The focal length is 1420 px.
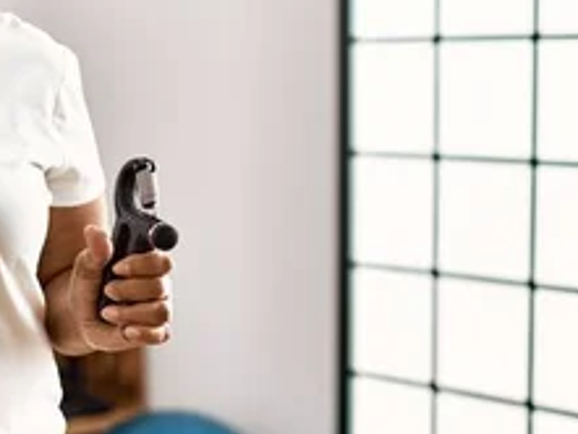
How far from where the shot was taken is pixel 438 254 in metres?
3.04

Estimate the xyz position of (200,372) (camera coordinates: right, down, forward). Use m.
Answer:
(-0.22, 0.39, 3.51)

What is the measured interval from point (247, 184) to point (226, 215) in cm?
11

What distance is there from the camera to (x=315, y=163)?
318 cm

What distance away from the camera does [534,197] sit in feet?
9.40

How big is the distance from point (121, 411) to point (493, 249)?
3.78ft

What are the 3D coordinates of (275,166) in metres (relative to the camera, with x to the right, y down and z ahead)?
(-0.03, -0.12, 3.26)

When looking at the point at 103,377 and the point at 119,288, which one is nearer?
the point at 119,288

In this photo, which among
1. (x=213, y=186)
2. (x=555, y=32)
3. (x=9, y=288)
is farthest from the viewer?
(x=213, y=186)

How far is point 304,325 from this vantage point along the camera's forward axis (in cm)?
325

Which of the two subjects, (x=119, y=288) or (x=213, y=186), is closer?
(x=119, y=288)

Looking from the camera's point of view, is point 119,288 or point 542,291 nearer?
point 119,288

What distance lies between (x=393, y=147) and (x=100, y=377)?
1096 millimetres

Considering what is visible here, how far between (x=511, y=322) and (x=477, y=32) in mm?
594

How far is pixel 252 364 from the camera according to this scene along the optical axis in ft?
11.1

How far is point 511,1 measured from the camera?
9.44 ft

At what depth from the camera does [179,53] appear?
344 centimetres

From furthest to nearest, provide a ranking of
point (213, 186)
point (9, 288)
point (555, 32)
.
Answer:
point (213, 186) > point (555, 32) > point (9, 288)

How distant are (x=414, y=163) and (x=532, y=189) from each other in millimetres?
304

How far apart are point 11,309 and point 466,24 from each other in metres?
1.86

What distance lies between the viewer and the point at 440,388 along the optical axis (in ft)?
10.1

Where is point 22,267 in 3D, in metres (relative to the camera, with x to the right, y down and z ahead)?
(-0.24, 0.05, 1.28)

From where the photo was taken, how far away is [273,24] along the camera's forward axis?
323 centimetres
